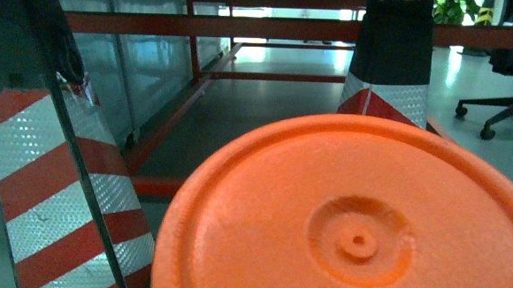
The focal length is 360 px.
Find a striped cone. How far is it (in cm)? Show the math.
Location: (387, 81)
Edge pixels: (358, 40), (431, 53)
Span in the image = sqrt((431 - 358)^2 + (53 - 40)^2) = 74 px
True span ≈ 11.3 cm
Depth = focal length * true span / span in the image = 360 * 11.3 / 74 = 55.0 cm
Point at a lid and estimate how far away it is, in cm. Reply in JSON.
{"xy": [346, 256], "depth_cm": 7.9}
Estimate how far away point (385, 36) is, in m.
0.518
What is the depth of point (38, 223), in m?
0.568
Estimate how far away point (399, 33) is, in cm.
51.6
